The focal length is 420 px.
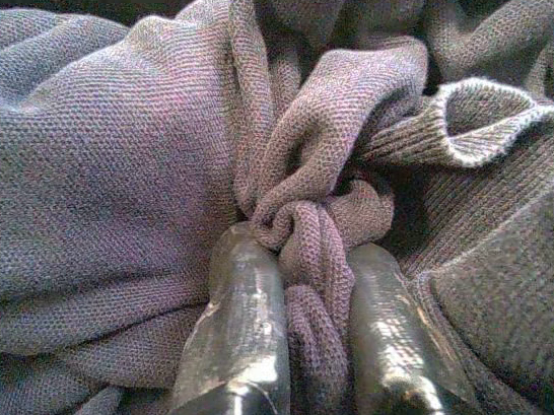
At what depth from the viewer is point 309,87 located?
0.096m

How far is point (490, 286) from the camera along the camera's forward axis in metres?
0.066

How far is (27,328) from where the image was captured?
0.076 m

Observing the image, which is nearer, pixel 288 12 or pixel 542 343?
pixel 542 343

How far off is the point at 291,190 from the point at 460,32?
57 millimetres

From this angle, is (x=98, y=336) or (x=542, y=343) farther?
(x=98, y=336)

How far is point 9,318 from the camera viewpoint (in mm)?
75

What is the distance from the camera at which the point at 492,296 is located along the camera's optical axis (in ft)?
0.218

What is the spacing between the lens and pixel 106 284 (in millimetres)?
80

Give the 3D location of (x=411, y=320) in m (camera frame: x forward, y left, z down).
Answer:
(0.062, -0.020, 0.017)

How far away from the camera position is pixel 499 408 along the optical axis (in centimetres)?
6.5

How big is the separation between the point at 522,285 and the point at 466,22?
0.063 m

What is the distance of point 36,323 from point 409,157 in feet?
0.263

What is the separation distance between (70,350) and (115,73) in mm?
60

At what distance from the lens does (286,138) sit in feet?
0.253

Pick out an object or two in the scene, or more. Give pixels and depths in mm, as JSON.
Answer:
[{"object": "grey knitted garment", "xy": [88, 175], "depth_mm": 71}]

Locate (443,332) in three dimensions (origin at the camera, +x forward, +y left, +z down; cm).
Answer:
(6.3, -2.6, 1.9)
